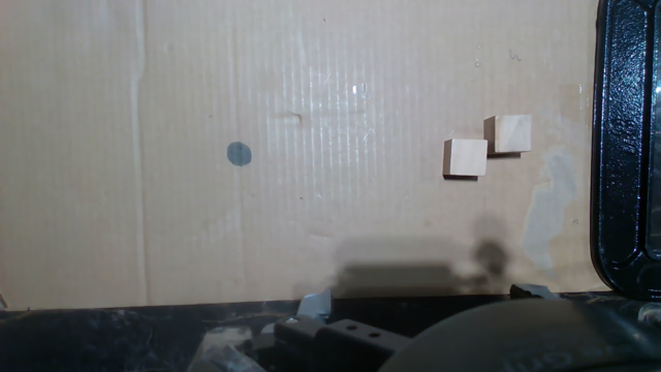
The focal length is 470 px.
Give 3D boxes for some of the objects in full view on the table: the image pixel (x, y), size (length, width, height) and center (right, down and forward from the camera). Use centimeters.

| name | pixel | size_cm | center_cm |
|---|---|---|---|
| wooden cube | [503, 133] | [3.1, 3.1, 3.2] | [14.9, -4.3, 39.9] |
| wooden cube | [462, 157] | [3.2, 2.8, 3.0] | [11.3, -2.4, 40.1] |

